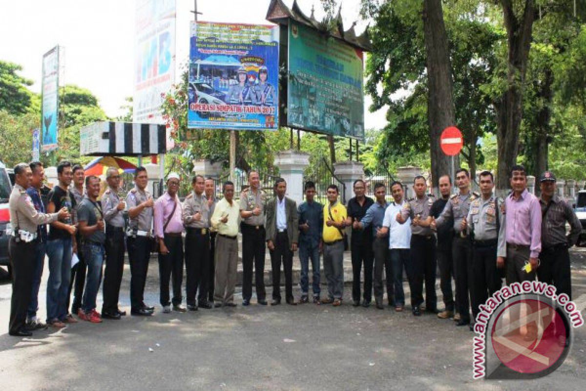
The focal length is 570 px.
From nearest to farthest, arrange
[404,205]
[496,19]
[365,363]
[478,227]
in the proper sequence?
[365,363] → [478,227] → [404,205] → [496,19]

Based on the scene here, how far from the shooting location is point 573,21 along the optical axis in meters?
15.8

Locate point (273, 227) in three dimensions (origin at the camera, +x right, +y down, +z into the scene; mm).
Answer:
(-292, 465, 8445)

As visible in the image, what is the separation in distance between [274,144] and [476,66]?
8572 millimetres

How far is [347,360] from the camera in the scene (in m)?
5.39

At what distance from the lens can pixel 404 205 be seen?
774 centimetres

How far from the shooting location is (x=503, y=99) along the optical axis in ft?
48.9

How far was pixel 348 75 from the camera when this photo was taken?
51.9ft

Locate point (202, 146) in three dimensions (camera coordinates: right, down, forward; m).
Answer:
(-2.50, -1.35, 15.88)

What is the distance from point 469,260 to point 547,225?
100 centimetres

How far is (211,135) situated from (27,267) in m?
9.83

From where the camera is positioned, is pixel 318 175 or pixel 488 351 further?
pixel 318 175

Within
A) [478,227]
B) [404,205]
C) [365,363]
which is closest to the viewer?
[365,363]

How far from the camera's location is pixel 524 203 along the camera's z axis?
238 inches

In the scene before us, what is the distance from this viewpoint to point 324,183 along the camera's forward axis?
13805mm

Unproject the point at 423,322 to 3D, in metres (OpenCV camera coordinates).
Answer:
(1.63, 1.59, 7.14)

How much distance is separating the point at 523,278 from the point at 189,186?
1119cm

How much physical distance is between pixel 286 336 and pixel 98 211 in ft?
9.10

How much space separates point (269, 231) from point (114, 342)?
10.1 ft

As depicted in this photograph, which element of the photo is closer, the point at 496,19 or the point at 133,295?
the point at 133,295

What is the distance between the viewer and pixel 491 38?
69.4 ft

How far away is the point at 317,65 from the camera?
14570 mm
